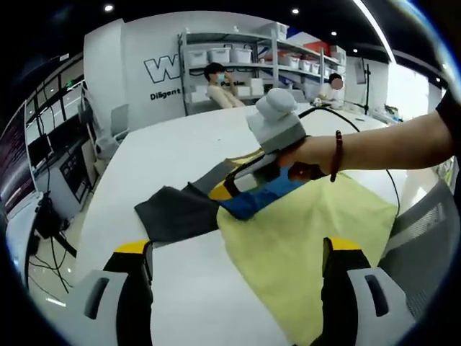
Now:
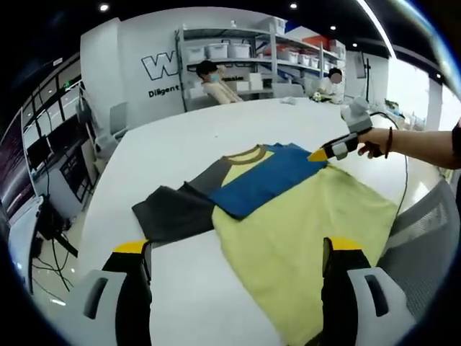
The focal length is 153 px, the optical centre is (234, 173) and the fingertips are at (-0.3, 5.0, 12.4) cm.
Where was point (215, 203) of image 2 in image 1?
[219, 204]
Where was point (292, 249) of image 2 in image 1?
[296, 249]
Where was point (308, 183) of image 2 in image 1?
[310, 185]
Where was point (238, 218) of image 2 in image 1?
[242, 219]
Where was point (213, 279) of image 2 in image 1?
[218, 279]
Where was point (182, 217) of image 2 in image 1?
[186, 217]
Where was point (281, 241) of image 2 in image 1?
[285, 242]
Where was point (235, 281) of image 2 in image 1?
[240, 281]
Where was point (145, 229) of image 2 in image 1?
[148, 229]
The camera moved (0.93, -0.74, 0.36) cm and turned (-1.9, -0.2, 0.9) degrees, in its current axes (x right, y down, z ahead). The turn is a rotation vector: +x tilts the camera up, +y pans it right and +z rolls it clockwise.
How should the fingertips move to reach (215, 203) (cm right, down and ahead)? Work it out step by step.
Match in image 1: (219, 204)
Lens distortion: small
With the camera's turn undone = (219, 204) rotated by (1.9, 0.2, -0.9) degrees = (220, 199)
Parallax in x = 220 - 215 = 5 px, too small to triangulate
Estimated depth ≈ 28.7 cm
Right of the camera ≈ -3.6 cm
Down from the camera ≈ 5.8 cm
From the fingertips = (right, down, depth) - fingertips = (-3.6, 5.8, 28.7) - (-0.3, 5.0, 12.4) = (-3.3, 0.8, 16.3) cm
Between the fingers? no
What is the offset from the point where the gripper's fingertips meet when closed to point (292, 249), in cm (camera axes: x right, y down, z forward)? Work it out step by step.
Match in image 1: (296, 249)
Lens distortion: too large to triangulate
Estimated depth ≈ 20.0 cm
Right of the camera ≈ 8.9 cm
Down from the camera ≈ 11.5 cm
From the fingertips = (right, down, depth) - fingertips = (8.9, 11.5, 20.0) - (-0.3, 5.0, 12.4) = (9.2, 6.5, 7.6) cm
Between the fingers? no
